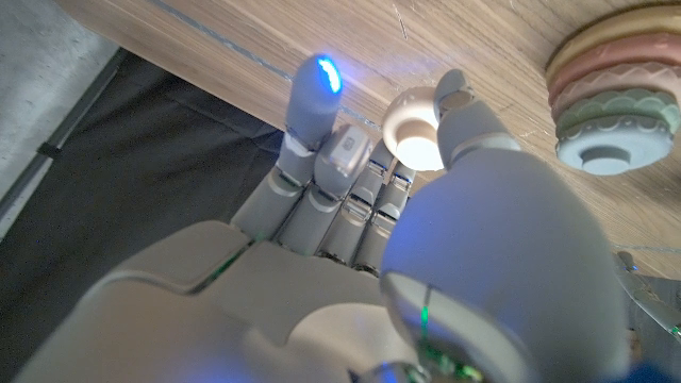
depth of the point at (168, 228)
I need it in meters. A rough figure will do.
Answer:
0.57
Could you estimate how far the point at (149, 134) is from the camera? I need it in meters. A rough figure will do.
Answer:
0.58
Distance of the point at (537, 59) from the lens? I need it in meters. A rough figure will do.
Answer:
0.22
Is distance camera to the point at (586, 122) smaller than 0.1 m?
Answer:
No
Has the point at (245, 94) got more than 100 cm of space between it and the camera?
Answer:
No
